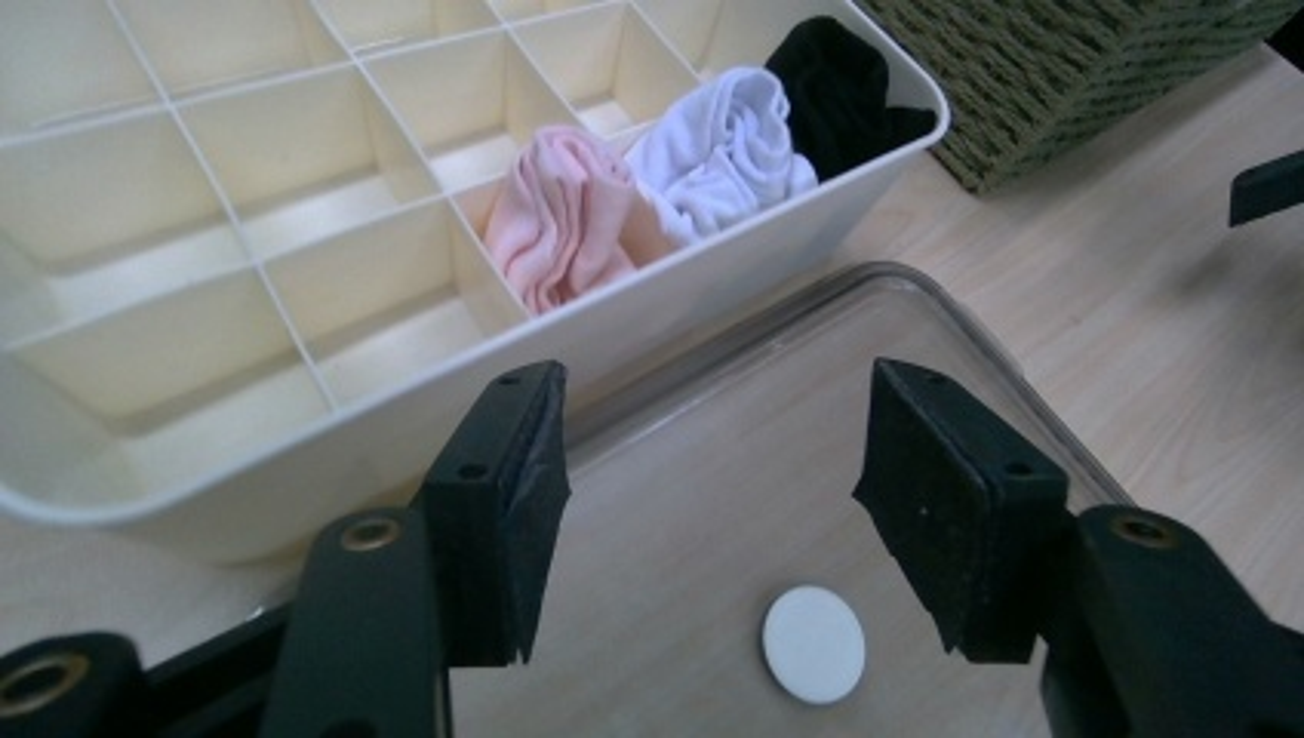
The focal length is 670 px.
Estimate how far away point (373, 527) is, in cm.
6.9
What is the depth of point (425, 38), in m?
0.299
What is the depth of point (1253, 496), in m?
0.295
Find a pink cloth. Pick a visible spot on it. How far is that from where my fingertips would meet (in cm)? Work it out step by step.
Where the fingertips would meet: at (710, 413), depth ≈ 11.4 cm
Pink cloth: at (567, 198), depth ≈ 20.1 cm
Forward = object depth - fingertip depth = 20.1 - 11.4 = 8.7 cm
Right of the fingertips ≈ -3.5 cm
Down from the fingertips ≈ -5.9 cm
Distance = sqrt(forward^2 + right^2 + down^2) = sqrt(8.7^2 + (-3.5)^2 + (-5.9)^2) = 11.1 cm
